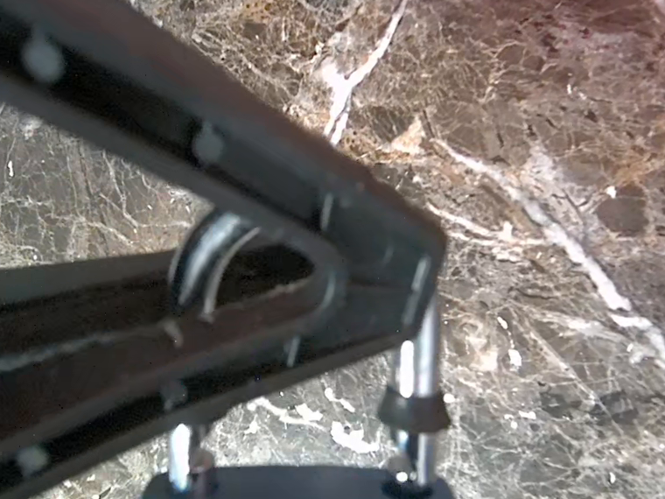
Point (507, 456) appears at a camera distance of 0.22 meters.
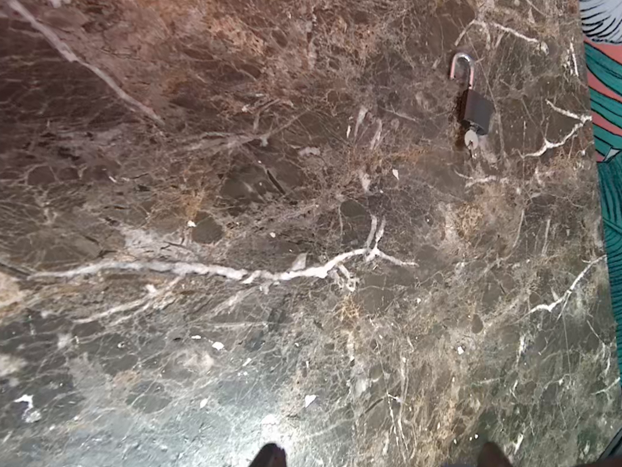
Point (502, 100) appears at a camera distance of 0.37 meters.
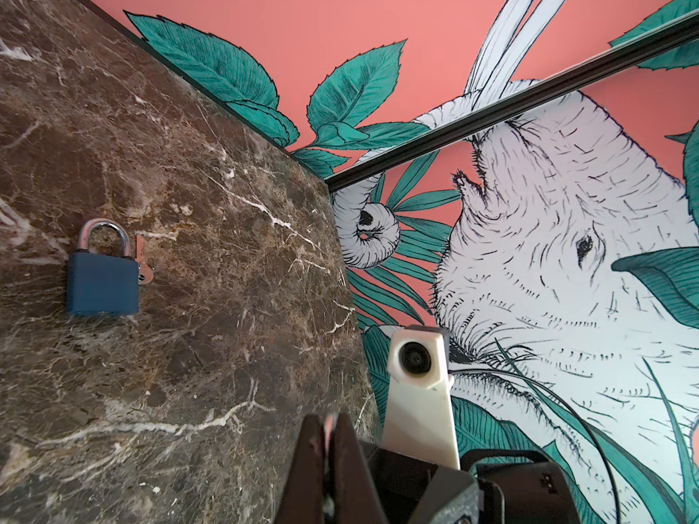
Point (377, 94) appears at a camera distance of 0.57 meters.
